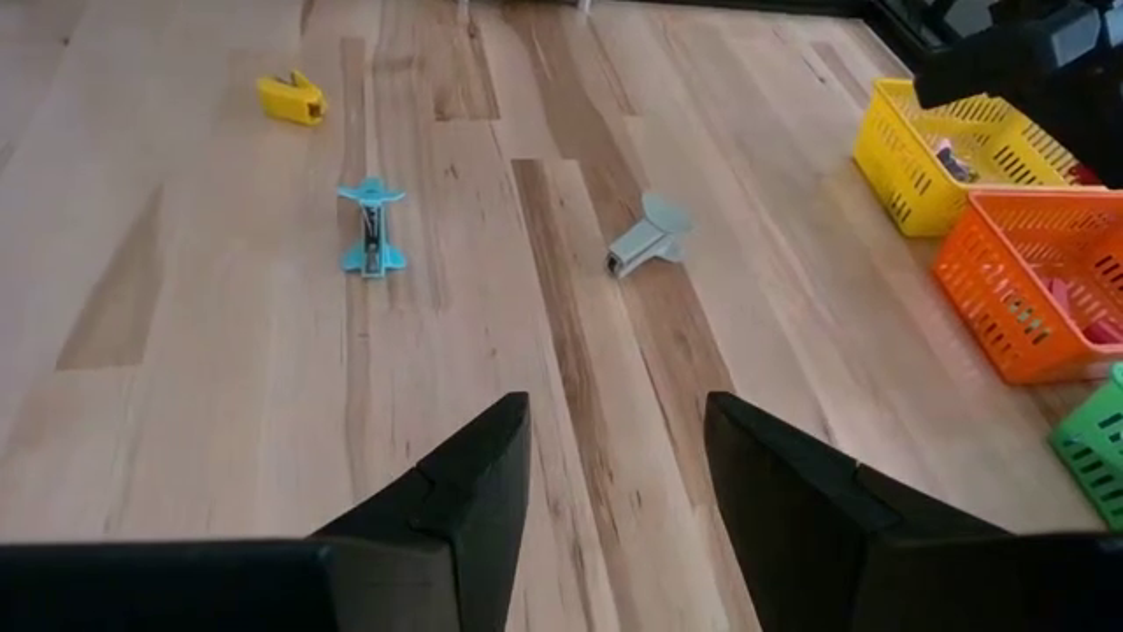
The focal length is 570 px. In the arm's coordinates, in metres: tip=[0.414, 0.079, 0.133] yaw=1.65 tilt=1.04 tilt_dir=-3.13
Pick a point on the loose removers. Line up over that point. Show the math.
Loose removers: at (371, 229)
Where the gripper would land: (559, 590)
Offset right in the image ≈ -0.100 m
Offset up in the image ≈ 0.152 m
Image right, in the arm's axes = (cos(yaw), sin(yaw)) = (cos(1.65), sin(1.65)) = (-0.079, 0.997)
Image up, in the arm's axes = (-sin(yaw), cos(yaw)) = (-0.997, -0.079)
Move = offset right · image right + offset up · image up = -0.100 · (-0.079, 0.997) + 0.152 · (-0.997, -0.079) = (-0.144, -0.112) m
Target = tip + move = (0.414, 0.079) + (-0.144, -0.112) = (0.270, -0.033) m
Length of the move = √((-0.144)² + (-0.112)²) = 0.182 m
Lined up to begin with (within 0.02 m)? 0.182 ≥ 0.02, so no
